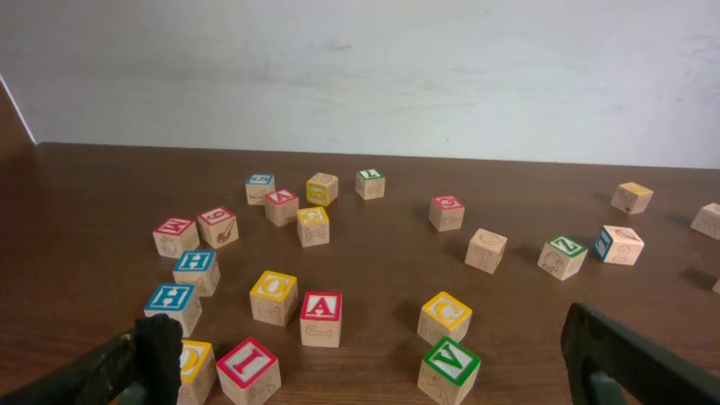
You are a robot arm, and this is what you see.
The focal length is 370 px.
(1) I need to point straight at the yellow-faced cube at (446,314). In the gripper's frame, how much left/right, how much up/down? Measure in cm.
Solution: Right: 6.8 centimetres, then down: 13.2 centimetres.
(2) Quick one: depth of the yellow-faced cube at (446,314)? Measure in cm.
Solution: 28.6 centimetres.
